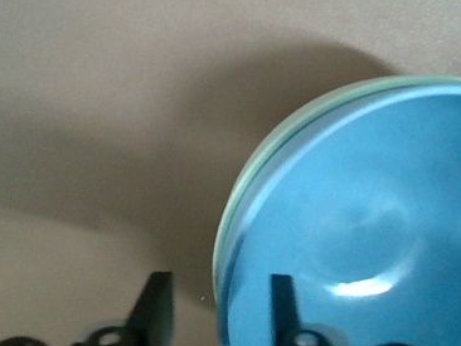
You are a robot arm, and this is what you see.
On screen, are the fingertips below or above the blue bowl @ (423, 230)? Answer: below
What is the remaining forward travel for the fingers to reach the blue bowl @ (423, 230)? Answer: 0.035 m
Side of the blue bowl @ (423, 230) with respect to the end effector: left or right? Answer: right
